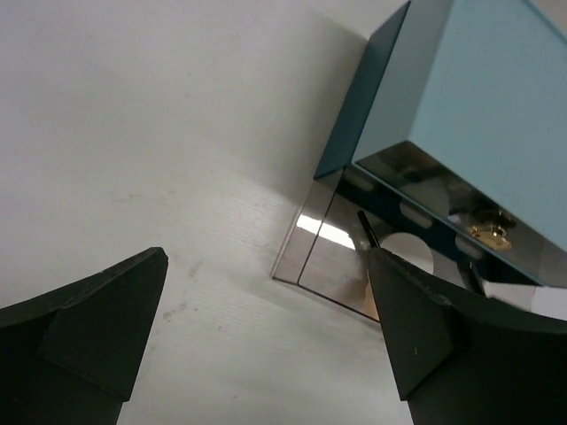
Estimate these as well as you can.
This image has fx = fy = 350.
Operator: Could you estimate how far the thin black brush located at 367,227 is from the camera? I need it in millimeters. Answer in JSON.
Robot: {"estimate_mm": 425}
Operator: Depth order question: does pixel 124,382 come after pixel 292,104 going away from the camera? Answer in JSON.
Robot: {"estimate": false}
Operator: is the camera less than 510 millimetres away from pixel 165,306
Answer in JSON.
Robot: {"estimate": true}
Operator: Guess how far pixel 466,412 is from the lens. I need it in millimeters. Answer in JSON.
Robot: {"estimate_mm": 77}
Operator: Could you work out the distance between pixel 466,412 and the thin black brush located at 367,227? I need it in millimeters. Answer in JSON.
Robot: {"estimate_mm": 354}
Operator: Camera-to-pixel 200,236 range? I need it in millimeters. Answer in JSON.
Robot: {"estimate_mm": 359}
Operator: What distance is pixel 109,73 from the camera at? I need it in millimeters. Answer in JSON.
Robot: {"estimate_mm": 341}
